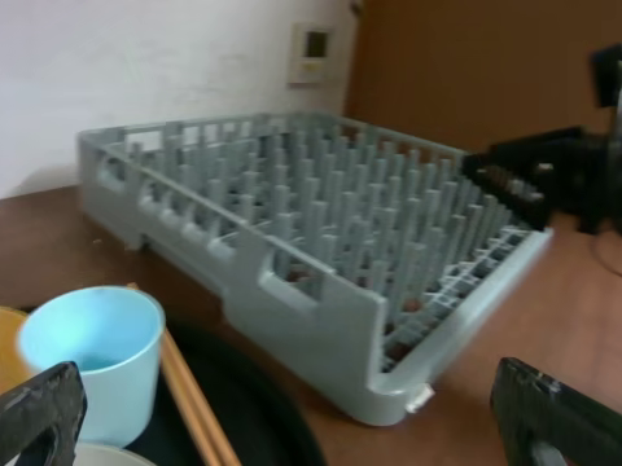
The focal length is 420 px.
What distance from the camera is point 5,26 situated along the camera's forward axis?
482 mm

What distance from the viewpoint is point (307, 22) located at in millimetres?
895

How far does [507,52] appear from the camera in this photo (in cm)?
86.5

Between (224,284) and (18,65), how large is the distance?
0.402 m

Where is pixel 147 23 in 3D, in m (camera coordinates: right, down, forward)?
(-0.247, -0.315, 0.618)

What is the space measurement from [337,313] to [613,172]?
0.218 metres

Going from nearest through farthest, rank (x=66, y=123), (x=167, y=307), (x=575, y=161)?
(x=575, y=161) < (x=167, y=307) < (x=66, y=123)

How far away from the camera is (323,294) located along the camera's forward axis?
31.5cm

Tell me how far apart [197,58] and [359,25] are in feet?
1.615

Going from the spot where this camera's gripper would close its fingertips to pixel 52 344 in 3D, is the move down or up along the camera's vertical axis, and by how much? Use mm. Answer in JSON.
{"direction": "down", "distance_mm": 34}

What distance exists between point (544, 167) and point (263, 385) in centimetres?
26.3

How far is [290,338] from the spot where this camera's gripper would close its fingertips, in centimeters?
25.7

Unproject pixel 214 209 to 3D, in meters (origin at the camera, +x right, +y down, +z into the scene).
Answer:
(-0.088, -0.022, 0.377)

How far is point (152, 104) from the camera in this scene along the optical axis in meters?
0.674

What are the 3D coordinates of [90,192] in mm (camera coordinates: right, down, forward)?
(-284, -53, 526)

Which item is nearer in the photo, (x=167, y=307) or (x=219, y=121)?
(x=167, y=307)

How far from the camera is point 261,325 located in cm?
36.4

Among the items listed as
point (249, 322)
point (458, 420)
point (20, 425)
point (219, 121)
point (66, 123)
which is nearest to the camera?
point (20, 425)

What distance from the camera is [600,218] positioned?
1.011 ft

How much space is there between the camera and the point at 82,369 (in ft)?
0.884

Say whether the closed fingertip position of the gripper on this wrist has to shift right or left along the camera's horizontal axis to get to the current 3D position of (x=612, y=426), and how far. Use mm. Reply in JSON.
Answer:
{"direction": "right", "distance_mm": 51}

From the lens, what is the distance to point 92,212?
0.535 m

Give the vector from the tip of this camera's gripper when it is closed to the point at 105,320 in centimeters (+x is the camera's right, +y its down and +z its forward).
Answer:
(-13.0, 2.4, 17.5)

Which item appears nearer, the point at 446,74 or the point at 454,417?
the point at 454,417

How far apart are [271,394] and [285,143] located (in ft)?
1.935

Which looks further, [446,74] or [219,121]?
[446,74]

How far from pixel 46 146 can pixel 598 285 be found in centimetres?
77.2
